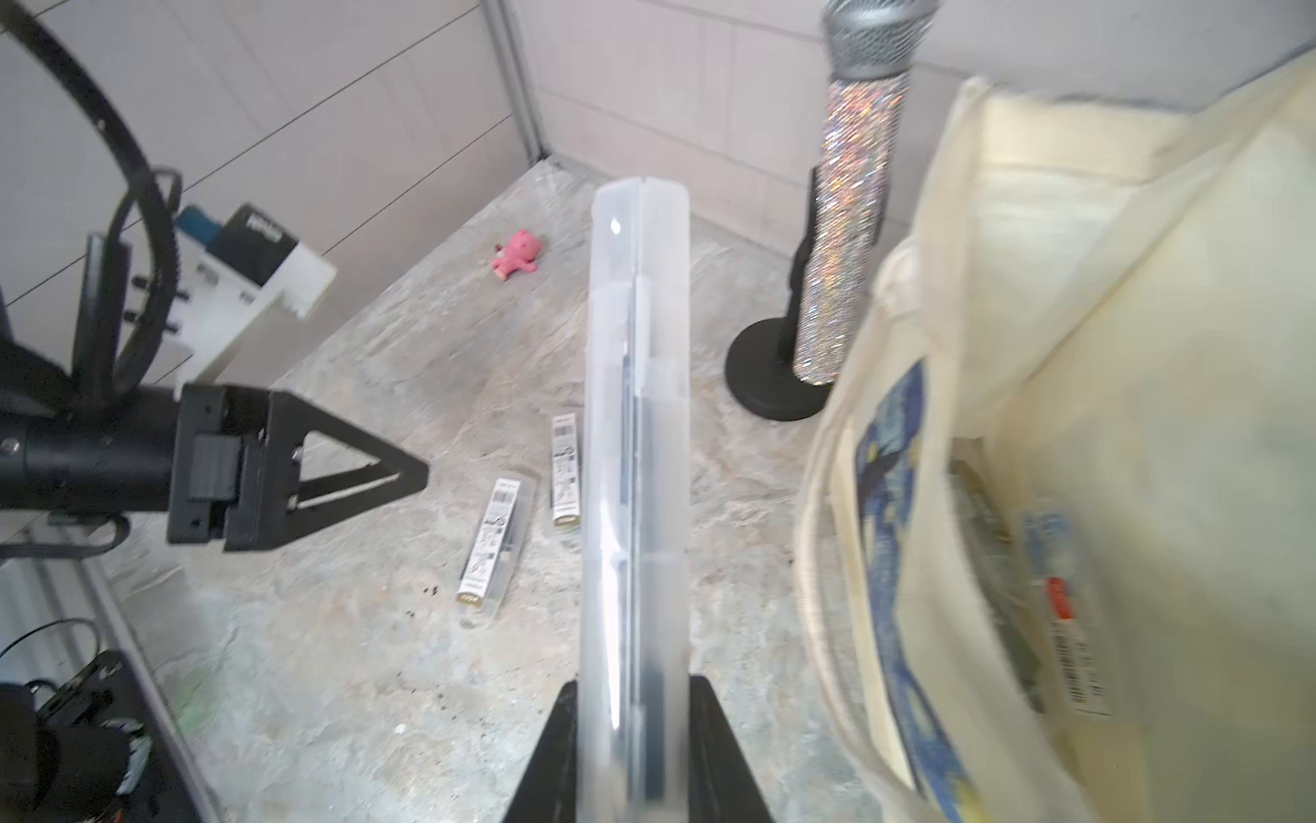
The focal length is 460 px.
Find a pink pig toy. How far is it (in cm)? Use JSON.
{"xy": [514, 258], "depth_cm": 59.5}
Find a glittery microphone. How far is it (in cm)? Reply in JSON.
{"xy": [874, 29], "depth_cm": 21.1}
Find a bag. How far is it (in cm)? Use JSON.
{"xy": [1090, 327], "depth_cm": 28.5}
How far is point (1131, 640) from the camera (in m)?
0.277
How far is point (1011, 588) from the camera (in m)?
0.336
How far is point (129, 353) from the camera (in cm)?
20.4
